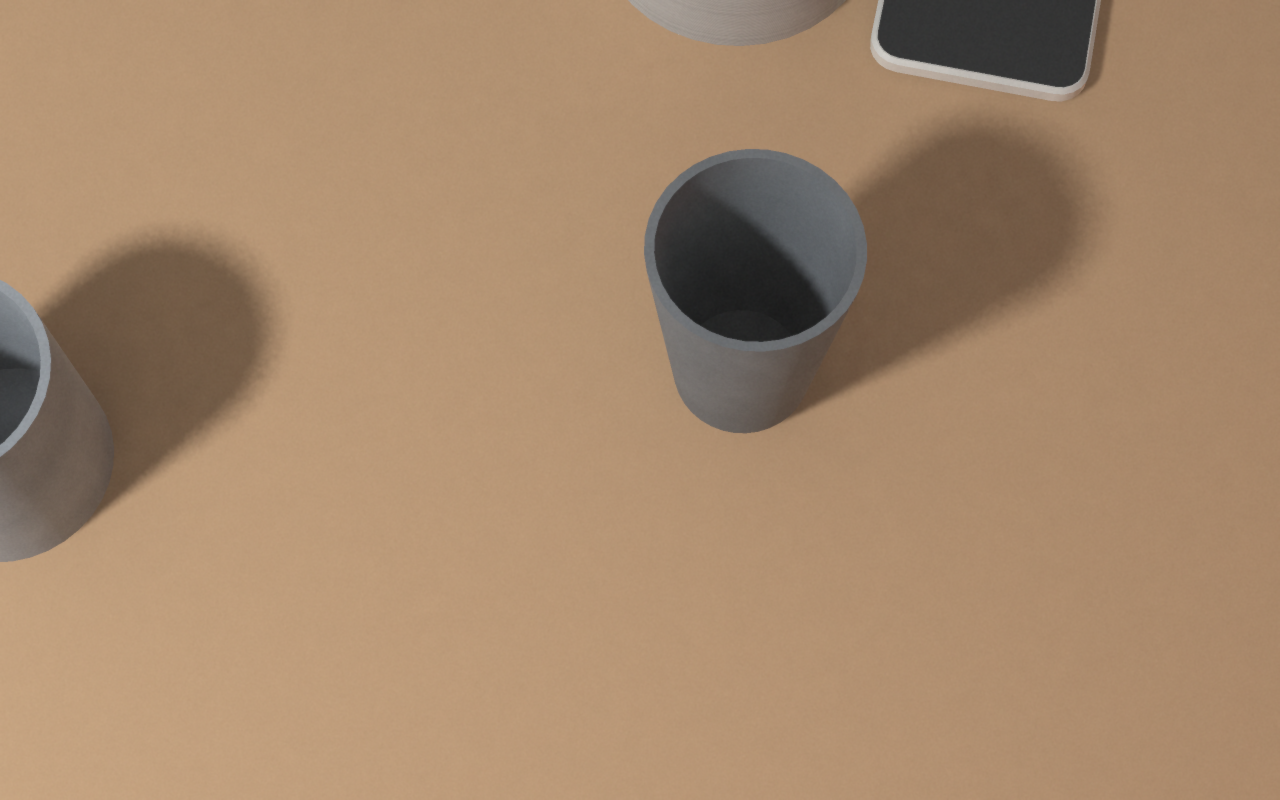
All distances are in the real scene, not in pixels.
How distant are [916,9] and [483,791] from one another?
312 mm

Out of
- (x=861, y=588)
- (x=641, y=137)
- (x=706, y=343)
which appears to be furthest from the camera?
(x=641, y=137)

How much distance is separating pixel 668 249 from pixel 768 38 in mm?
140

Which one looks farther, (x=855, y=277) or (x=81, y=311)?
(x=81, y=311)

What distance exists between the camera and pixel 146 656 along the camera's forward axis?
2.188ft

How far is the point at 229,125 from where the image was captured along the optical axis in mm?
735

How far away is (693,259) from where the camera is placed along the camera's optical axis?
0.662 meters

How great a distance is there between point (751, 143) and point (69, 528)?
26.5 centimetres

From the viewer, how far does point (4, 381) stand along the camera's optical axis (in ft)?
2.285

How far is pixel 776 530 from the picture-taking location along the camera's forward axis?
26.83 inches

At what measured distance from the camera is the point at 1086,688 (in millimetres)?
662

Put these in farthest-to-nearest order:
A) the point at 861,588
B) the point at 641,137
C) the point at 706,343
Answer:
1. the point at 641,137
2. the point at 861,588
3. the point at 706,343

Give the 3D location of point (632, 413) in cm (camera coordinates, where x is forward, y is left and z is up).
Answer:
(69.6, 0.2, -0.4)

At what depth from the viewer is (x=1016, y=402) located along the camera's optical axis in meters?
0.697

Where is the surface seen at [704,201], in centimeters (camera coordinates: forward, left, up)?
(63.7, -2.0, 6.0)

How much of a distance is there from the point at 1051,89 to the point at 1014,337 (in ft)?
0.304

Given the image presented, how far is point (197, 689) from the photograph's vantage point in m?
0.663

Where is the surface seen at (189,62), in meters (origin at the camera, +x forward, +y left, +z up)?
(0.744, 0.160, 0.120)

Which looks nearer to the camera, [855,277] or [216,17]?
[855,277]

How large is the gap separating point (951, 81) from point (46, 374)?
0.327m

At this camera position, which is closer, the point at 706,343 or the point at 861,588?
the point at 706,343

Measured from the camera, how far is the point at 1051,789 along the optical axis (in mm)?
651

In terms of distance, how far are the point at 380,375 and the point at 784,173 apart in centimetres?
16.1
